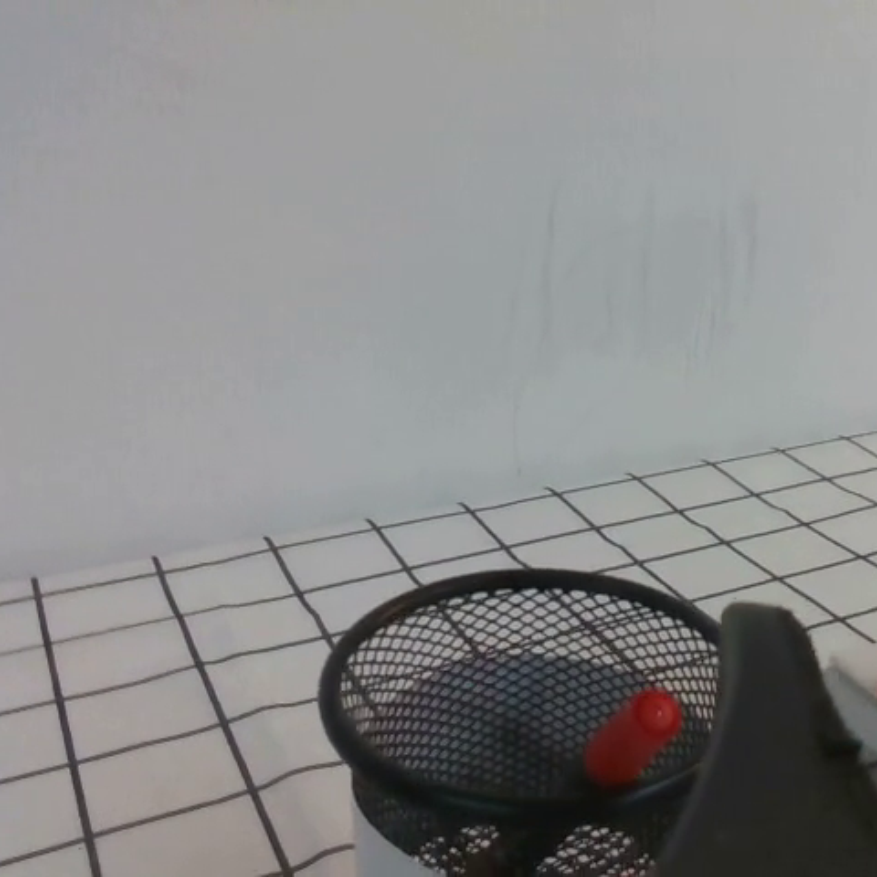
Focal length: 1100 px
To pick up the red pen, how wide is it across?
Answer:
0.4 inches
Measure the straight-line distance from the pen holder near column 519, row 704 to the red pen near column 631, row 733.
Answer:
3.4 inches
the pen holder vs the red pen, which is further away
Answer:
the pen holder
